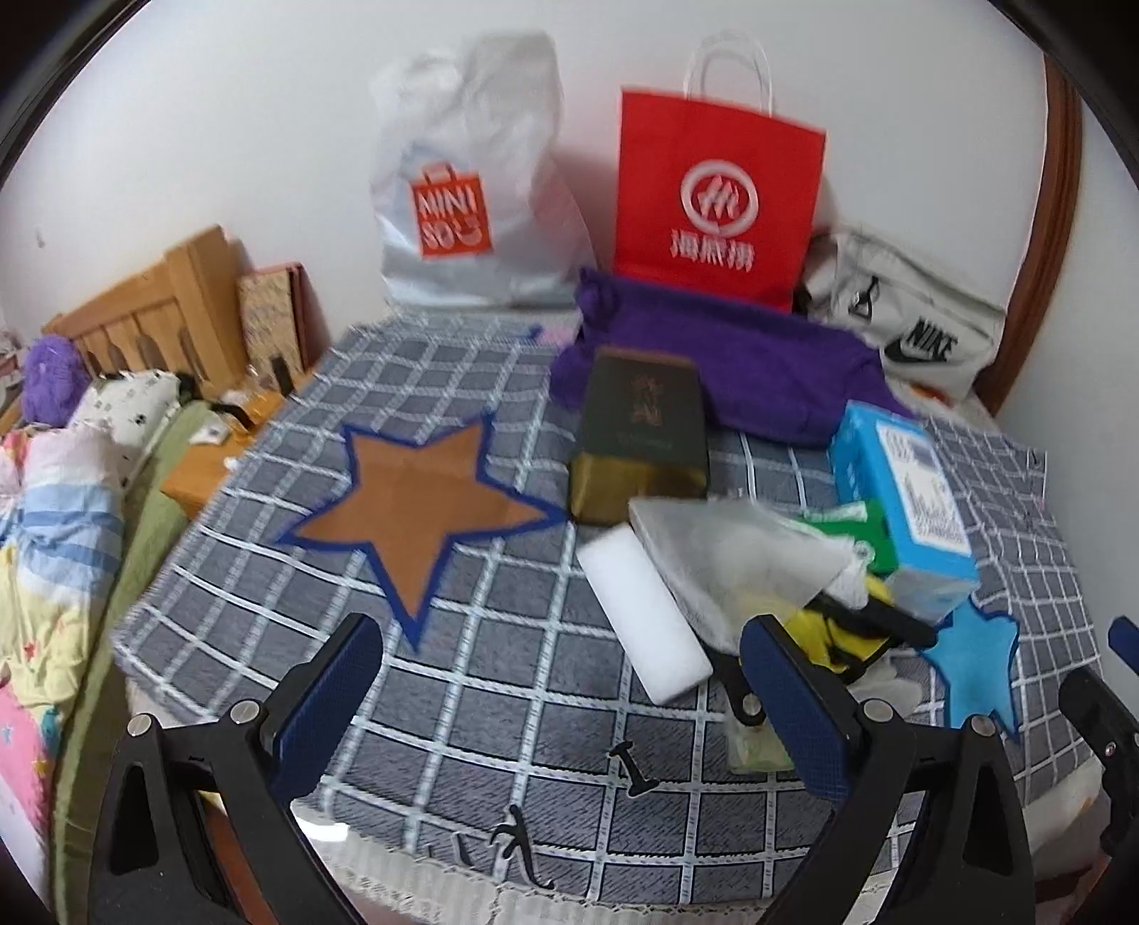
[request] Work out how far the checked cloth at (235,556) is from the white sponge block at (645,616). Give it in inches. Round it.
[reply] 11in
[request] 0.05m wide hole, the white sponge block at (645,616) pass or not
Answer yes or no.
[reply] yes
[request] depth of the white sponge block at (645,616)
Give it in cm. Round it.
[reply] 18cm
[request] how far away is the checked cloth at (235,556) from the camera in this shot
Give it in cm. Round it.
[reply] 24cm
